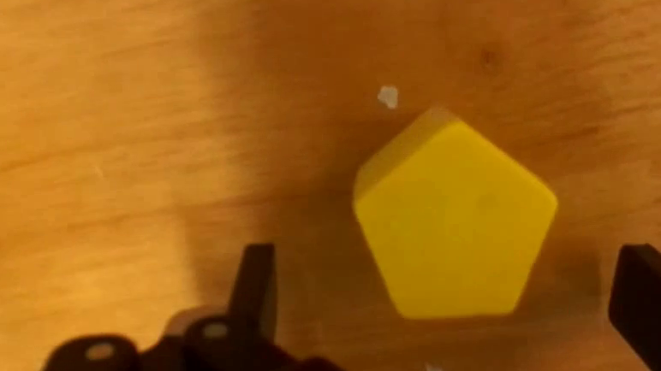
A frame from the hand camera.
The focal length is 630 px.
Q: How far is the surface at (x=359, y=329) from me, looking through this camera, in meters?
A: 0.168 meters
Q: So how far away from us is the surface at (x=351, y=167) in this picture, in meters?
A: 0.160 meters
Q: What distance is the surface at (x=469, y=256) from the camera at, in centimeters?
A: 12.3 centimeters
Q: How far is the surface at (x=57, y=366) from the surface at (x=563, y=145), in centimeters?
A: 12.2 centimeters
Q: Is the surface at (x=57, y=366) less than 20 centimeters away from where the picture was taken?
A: Yes
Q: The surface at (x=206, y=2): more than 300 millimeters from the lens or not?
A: No
